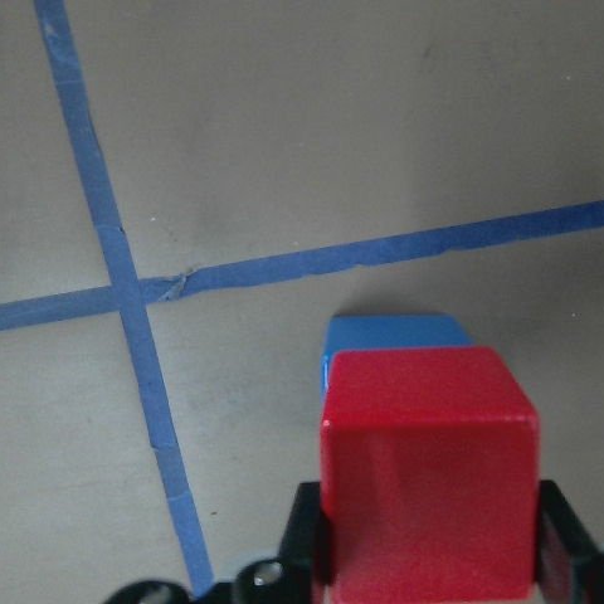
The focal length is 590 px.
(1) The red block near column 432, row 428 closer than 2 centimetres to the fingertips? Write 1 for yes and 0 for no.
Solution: 0
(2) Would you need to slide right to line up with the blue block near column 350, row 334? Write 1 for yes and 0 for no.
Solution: 0
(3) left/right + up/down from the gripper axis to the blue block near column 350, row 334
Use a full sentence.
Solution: The gripper should go 2.3 centimetres to the left and 4.2 centimetres up.
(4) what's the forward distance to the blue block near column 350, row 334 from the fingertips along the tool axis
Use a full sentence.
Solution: The forward distance from the fingertips along the approach axis to the blue block near column 350, row 334 is 4.7 centimetres.
